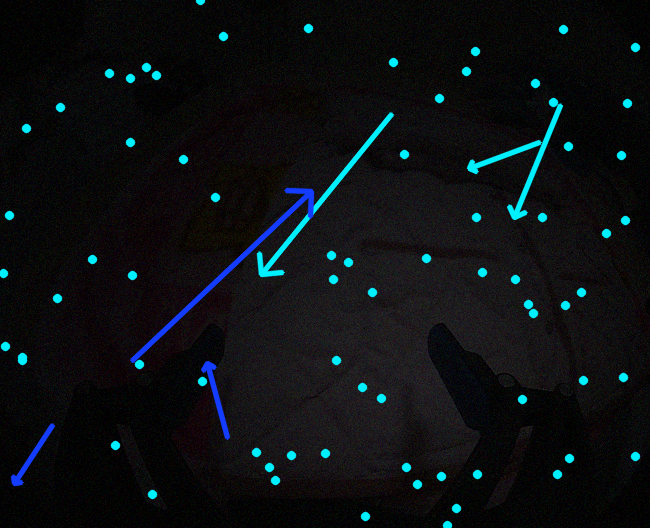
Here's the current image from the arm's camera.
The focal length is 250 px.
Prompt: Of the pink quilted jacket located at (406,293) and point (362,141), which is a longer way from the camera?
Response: point (362,141)

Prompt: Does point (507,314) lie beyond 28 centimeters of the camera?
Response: no

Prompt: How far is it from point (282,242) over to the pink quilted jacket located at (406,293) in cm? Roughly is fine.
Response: 10 centimeters

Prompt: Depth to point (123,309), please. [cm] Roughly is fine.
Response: 17 centimeters

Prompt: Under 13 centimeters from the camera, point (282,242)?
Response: no

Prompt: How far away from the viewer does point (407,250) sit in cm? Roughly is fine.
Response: 20 centimeters

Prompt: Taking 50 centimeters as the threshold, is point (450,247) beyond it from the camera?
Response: no

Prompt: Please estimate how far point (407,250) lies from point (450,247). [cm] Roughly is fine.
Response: 5 centimeters

